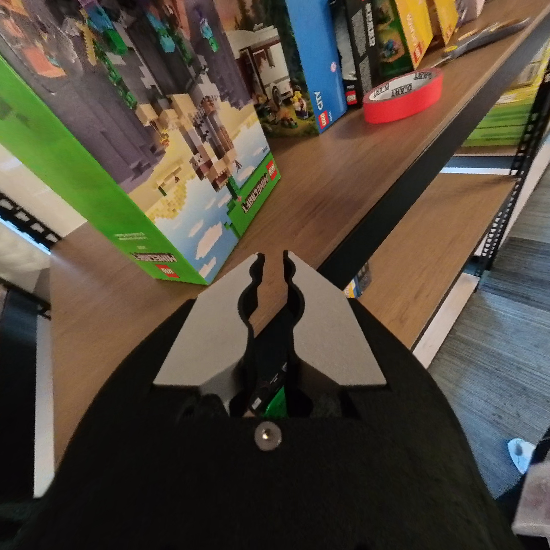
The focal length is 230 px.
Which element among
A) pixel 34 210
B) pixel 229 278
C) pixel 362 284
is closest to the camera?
pixel 229 278

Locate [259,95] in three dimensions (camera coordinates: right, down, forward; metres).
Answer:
(-0.026, -0.306, 0.393)

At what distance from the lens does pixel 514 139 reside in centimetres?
92.2

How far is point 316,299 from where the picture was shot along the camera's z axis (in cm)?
9.4

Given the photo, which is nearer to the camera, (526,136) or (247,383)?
(247,383)

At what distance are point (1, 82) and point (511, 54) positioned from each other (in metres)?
0.549

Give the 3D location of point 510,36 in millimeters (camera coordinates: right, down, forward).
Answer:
(350, -354, 342)

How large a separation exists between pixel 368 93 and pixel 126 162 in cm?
36.2

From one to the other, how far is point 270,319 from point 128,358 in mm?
112

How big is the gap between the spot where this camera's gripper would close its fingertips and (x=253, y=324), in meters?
0.057

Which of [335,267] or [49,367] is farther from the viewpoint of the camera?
[49,367]

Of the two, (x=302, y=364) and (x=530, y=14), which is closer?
(x=302, y=364)

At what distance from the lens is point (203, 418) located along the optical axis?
53 mm

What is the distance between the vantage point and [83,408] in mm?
177

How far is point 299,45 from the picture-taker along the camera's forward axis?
0.297 metres

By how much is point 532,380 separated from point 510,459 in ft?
1.094

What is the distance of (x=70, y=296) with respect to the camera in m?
0.315

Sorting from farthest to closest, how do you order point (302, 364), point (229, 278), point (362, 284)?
point (362, 284), point (229, 278), point (302, 364)

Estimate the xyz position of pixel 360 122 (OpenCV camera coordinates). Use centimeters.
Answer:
(12.8, -22.9, 34.7)

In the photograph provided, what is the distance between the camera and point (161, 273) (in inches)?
9.45

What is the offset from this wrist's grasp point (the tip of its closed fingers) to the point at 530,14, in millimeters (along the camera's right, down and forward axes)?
(403, -395, 210)

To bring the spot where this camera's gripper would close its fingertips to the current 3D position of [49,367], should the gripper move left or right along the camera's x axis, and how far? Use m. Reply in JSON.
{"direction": "left", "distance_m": 0.358}

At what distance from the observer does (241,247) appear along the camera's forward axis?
24.3 centimetres

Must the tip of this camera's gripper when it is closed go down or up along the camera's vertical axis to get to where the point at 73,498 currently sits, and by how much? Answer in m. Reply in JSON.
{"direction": "down", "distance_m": 0.058}

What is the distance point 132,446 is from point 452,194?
1148 millimetres

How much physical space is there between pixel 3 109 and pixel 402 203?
32.0 centimetres

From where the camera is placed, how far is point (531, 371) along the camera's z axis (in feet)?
3.201
